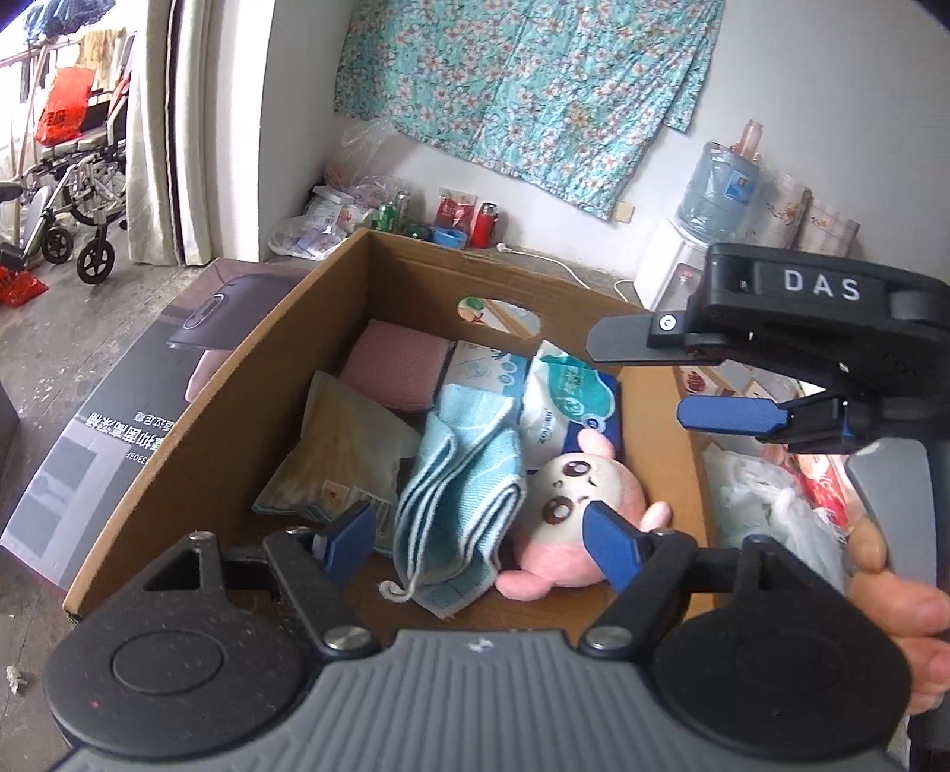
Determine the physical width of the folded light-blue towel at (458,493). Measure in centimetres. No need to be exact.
7

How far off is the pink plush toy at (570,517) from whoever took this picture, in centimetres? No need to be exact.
26

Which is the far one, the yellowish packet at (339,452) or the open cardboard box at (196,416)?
yellowish packet

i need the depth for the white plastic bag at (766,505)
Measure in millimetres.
277

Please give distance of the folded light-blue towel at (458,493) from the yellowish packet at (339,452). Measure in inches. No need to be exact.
4

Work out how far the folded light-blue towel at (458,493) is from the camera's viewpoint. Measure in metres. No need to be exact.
0.27

